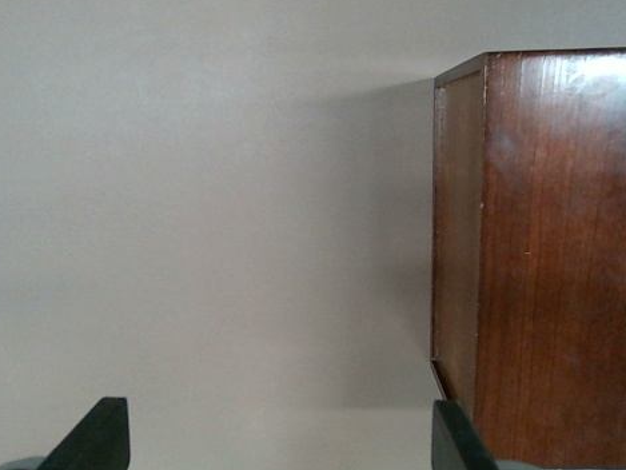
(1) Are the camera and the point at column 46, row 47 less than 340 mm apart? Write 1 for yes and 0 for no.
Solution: 0
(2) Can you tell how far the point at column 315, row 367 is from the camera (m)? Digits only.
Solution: 0.657
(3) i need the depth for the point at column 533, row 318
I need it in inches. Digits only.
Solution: 16.2
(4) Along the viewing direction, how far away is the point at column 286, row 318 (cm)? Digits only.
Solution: 64.5
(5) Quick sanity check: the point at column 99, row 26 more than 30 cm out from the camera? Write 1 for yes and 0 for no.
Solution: 1
